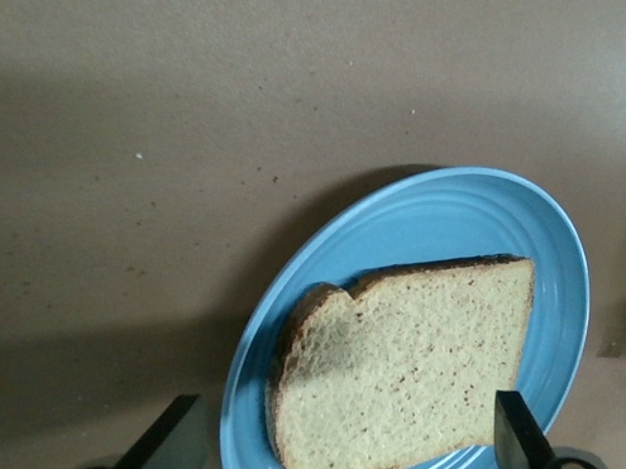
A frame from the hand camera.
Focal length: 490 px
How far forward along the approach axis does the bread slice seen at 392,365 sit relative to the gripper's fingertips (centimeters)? approx. 6.3 centimeters
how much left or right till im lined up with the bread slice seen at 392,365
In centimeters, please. right 1.4 centimeters
